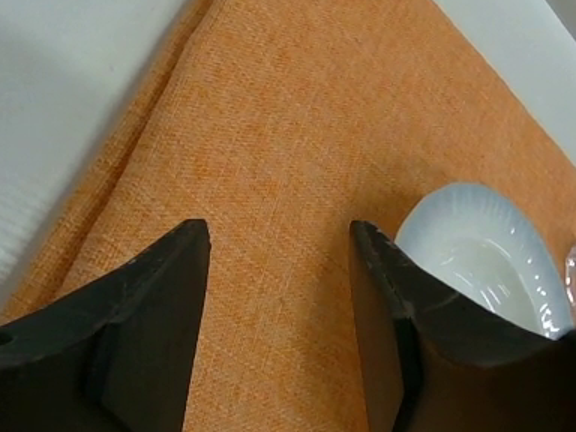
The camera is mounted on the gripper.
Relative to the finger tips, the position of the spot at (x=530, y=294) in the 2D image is lower.
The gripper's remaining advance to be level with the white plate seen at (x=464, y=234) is 4 inches.
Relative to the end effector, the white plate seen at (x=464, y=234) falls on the right.
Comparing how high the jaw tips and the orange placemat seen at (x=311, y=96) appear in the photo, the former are lower.
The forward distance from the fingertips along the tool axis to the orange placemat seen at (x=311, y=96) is 5 inches.
